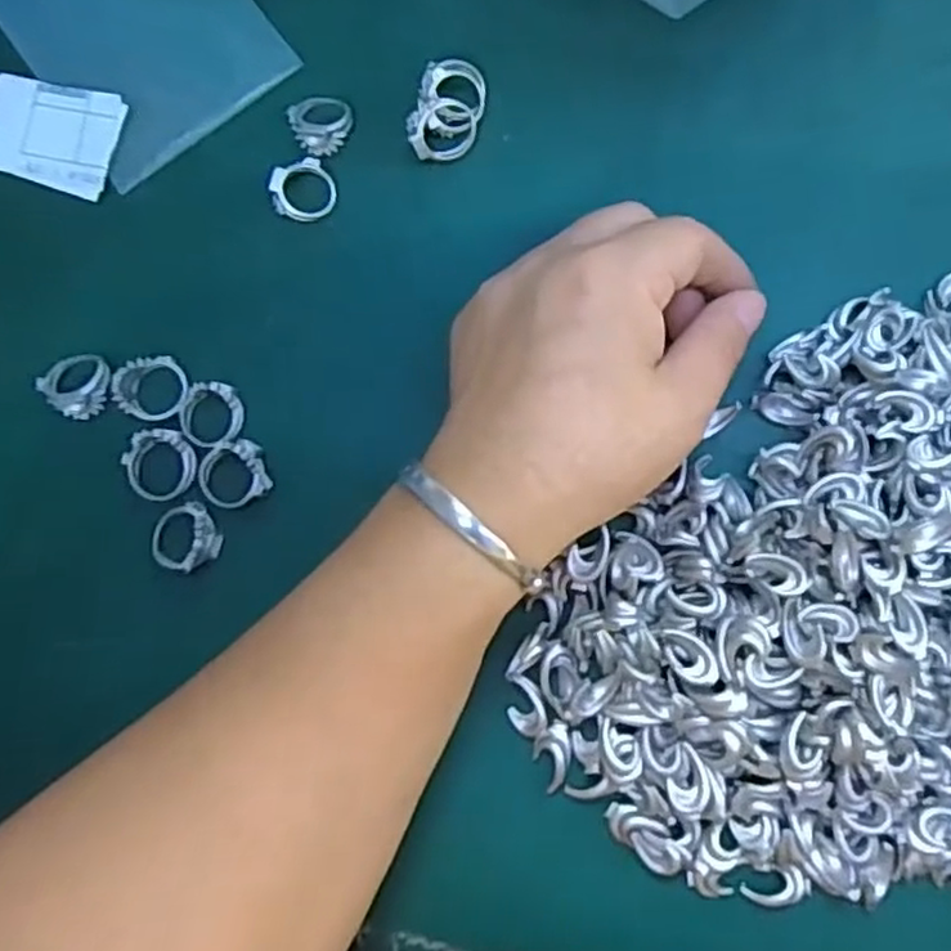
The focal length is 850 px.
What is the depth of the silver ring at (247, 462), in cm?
28.1
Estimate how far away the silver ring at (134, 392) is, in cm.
28.8
